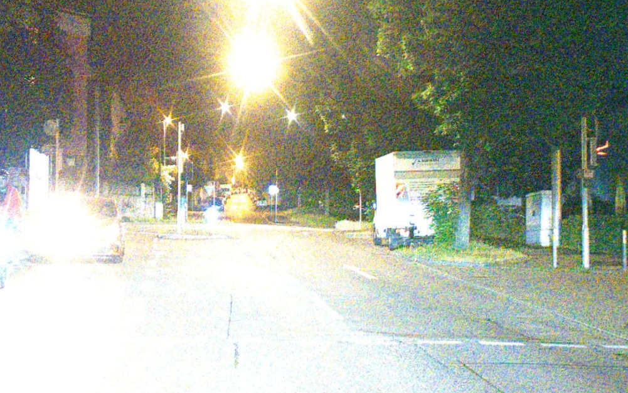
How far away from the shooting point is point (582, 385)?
29.2 ft

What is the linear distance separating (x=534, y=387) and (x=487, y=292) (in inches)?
381

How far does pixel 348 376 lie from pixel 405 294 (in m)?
8.59

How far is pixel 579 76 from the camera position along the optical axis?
26987 mm

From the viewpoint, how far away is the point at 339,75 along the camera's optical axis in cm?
4775

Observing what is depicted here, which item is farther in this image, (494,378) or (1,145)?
(1,145)

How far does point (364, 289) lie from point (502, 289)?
2.50 m

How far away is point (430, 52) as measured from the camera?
27.5m

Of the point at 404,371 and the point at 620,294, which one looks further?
the point at 620,294

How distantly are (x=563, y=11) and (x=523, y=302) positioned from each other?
1504 centimetres

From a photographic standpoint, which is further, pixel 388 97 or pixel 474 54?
pixel 388 97

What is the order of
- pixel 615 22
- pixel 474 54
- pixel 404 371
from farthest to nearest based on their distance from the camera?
1. pixel 474 54
2. pixel 615 22
3. pixel 404 371

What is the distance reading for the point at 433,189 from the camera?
31.8 m

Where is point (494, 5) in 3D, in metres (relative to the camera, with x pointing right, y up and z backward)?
(4.47, 4.52, -25.39)

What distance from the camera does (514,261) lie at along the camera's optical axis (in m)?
26.0

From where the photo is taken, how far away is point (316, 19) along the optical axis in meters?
44.1

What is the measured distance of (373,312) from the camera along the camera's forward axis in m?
14.6

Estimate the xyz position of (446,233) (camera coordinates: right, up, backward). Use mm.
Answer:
(3812, -1008, -29396)

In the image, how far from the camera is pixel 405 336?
11.7 metres

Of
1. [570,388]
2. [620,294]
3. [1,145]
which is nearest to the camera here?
[570,388]

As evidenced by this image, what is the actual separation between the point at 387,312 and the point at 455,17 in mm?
12718

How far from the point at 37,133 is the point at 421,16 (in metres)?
25.3

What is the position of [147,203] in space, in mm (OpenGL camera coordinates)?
(-12084, -508, -72939)
